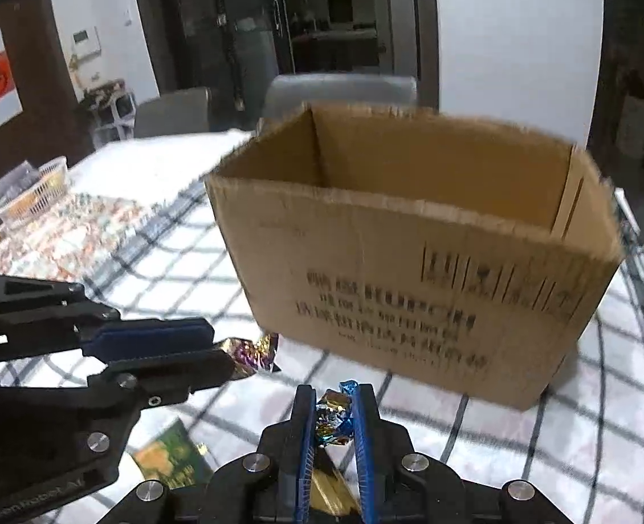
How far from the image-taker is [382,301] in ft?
0.659

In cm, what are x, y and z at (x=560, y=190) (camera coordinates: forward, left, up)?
(23.4, -19.1, 6.3)

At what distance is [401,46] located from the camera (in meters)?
1.272

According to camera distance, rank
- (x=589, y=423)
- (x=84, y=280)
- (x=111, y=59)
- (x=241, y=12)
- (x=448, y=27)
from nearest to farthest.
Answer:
(x=589, y=423)
(x=84, y=280)
(x=448, y=27)
(x=241, y=12)
(x=111, y=59)

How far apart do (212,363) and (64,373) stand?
0.298m

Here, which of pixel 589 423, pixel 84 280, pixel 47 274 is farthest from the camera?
pixel 47 274

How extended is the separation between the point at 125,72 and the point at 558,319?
8.230 ft

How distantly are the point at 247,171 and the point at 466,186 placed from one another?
179 millimetres

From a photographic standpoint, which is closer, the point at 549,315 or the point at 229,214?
the point at 549,315

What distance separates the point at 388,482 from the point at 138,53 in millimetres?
2356

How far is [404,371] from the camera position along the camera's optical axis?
0.798ft

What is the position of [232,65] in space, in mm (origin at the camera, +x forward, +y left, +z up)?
(1625, 475, 1057)

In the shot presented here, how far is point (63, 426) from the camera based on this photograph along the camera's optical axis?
7.5 centimetres

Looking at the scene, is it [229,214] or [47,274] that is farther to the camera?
[47,274]

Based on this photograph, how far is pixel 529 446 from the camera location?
0.624 feet

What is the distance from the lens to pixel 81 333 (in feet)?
0.393

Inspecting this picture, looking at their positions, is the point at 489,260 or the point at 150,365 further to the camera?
the point at 489,260

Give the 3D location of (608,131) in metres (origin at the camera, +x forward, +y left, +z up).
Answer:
(2.240, -2.557, 1.285)

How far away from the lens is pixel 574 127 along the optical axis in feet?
3.232

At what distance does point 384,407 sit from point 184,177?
0.562m

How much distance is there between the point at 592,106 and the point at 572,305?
128.4 cm

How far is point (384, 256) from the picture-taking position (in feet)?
0.577

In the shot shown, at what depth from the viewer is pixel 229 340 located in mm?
146
